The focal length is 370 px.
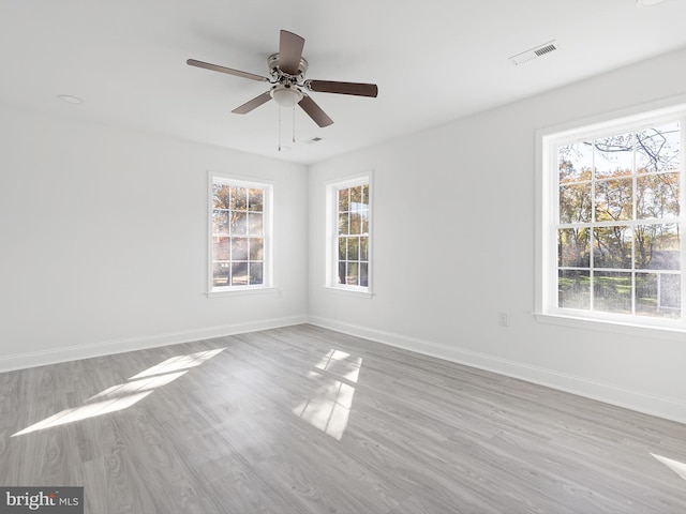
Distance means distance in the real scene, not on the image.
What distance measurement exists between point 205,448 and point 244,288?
3.51m

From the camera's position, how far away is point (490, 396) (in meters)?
3.21

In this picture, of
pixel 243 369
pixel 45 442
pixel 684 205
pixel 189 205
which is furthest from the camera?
pixel 189 205

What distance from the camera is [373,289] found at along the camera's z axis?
525 cm

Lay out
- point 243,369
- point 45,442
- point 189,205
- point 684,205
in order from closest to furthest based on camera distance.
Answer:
point 45,442 < point 684,205 < point 243,369 < point 189,205

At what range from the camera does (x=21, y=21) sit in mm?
2467

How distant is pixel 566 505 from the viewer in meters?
1.85

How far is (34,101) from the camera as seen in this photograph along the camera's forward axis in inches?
147

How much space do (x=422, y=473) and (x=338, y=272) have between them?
4131 mm

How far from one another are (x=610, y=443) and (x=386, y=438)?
1489 millimetres

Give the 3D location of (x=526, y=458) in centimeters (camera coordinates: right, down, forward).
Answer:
(114, 125, 226)

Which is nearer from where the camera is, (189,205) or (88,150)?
(88,150)

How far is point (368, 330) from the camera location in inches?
209

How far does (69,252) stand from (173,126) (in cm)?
190

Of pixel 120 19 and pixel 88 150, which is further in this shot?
pixel 88 150

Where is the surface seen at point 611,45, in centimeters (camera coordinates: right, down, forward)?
(198, -156, 270)

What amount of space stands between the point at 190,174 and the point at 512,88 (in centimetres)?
411

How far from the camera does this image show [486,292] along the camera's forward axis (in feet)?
13.1

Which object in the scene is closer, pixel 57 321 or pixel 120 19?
pixel 120 19

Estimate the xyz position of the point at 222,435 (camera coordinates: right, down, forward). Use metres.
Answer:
(-0.83, 1.23, 2.52)

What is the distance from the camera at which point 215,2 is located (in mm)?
2279

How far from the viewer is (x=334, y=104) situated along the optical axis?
3.78 meters

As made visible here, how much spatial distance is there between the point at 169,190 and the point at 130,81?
1829 mm
